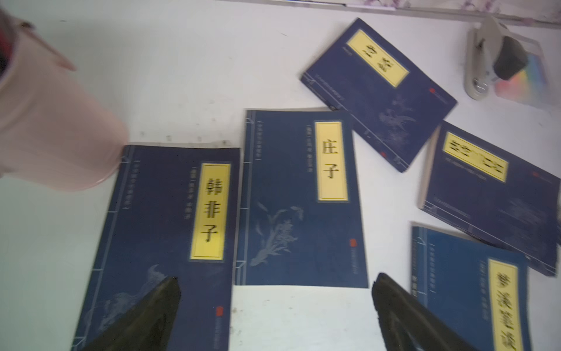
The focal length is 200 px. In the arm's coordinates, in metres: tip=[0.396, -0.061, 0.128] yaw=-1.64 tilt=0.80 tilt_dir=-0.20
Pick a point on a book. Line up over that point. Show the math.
Book: at (365, 79)
Spot straight below the gripper: (262, 263)
Gap right in the image ≈ 0.146 m
Gap up in the image ≈ 0.235 m
Image right, in the arm's axes = (cos(yaw), sin(yaw)) = (cos(-1.64), sin(-1.64)) = (-0.069, -0.998)
Image up, in the arm's axes = (-sin(yaw), cos(yaw)) = (0.998, -0.069)
Move = gap right * image right + gap up * image up = 0.146 * (-0.069, -0.998) + 0.235 * (0.998, -0.069) = (0.224, -0.162) m
New position = tip + move = (0.396, -0.061) + (0.224, -0.162) = (0.620, -0.223) m
Distance to move = sqrt(0.224^2 + (-0.162)^2) = 0.276 m
Lined up before the move (within 0.02 m)? 0.276 >= 0.02, so no
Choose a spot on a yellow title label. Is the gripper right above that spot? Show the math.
Yellow title label: at (365, 46)
Spot straight below the gripper: (262, 263)
Gap right in the image ≈ 0.152 m
Gap up in the image ≈ 0.290 m
Image right, in the arm's axes = (cos(yaw), sin(yaw)) = (cos(-1.64), sin(-1.64)) = (-0.069, -0.998)
Image up, in the arm's axes = (-sin(yaw), cos(yaw)) = (0.998, -0.069)
Move = gap right * image right + gap up * image up = 0.152 * (-0.069, -0.998) + 0.290 * (0.998, -0.069) = (0.279, -0.172) m
New position = tip + move = (0.396, -0.061) + (0.279, -0.172) = (0.675, -0.233) m
Distance to move = sqrt(0.279^2 + (-0.172)^2) = 0.328 m
Lined up (within 0.02 m)? 0.328 >= 0.02, so no
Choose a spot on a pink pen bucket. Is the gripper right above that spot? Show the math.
Pink pen bucket: at (63, 139)
Spot straight below the gripper: (262, 263)
Gap right in the image ≈ -0.168 m
Gap up in the image ≈ 0.094 m
Image right, in the arm's axes = (cos(yaw), sin(yaw)) = (cos(-1.64), sin(-1.64)) = (-0.069, -0.998)
Image up, in the arm's axes = (-sin(yaw), cos(yaw)) = (0.998, -0.069)
Move = gap right * image right + gap up * image up = -0.168 * (-0.069, -0.998) + 0.094 * (0.998, -0.069) = (0.105, 0.161) m
New position = tip + move = (0.396, -0.061) + (0.105, 0.161) = (0.501, 0.100) m
Distance to move = sqrt(0.105^2 + 0.161^2) = 0.192 m
Lined up (within 0.02 m)? 0.192 >= 0.02, so no
